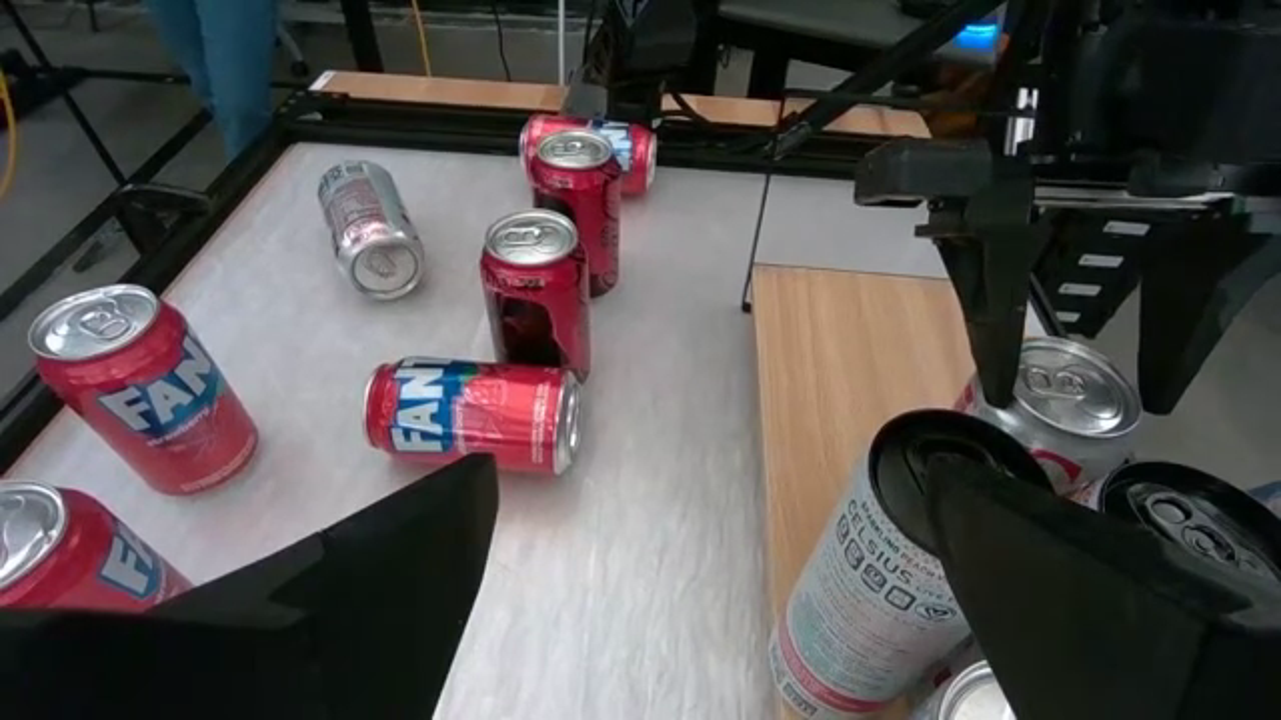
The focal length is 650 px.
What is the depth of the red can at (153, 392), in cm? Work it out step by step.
Real span ≈ 12.6 cm
Edges: (67, 298), (231, 476)
Apparent span = √((231 − 67)² + (476 − 298)²) = 242 px
Distance from the camera = focal length × real span ÷ apparent span = 650 × 12.6 ÷ 242 = 33.8 cm
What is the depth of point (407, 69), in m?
2.435
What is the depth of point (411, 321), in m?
0.504
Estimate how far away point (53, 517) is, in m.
0.249
